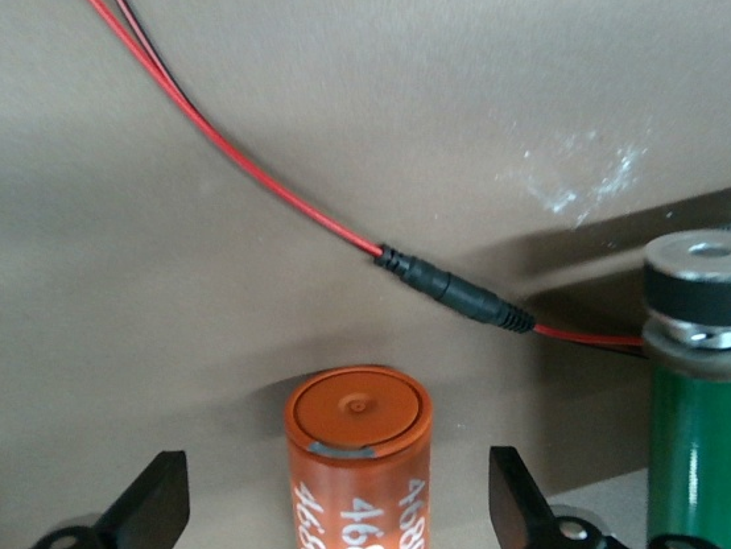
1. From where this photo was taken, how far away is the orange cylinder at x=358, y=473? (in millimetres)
roughly 141 millimetres
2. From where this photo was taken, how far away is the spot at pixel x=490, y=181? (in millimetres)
roughly 160 millimetres
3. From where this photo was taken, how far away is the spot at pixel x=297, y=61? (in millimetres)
roughly 140 millimetres
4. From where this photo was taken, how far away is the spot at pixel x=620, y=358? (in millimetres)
roughly 192 millimetres
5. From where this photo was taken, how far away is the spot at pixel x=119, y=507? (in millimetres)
roughly 119 millimetres
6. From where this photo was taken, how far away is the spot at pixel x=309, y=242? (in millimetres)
roughly 158 millimetres
